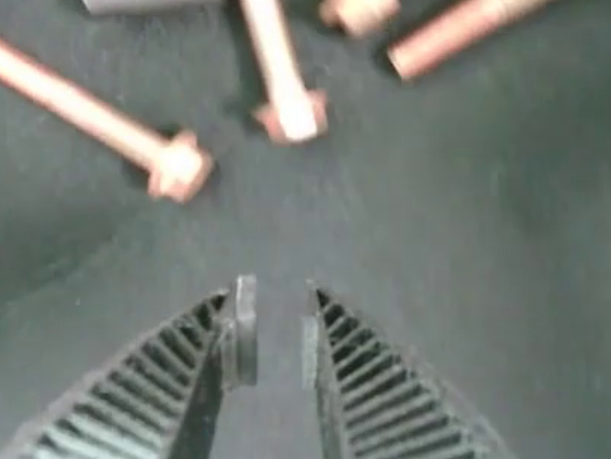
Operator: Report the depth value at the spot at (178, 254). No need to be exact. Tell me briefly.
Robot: Maybe 19 cm.
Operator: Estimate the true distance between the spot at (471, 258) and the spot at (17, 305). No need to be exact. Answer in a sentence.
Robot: I'd say 13 cm.
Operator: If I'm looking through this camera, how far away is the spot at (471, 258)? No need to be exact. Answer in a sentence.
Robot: The camera is 19 cm from the spot at (471, 258).
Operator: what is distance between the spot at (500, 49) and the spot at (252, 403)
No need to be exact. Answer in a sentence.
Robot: It's about 12 cm.
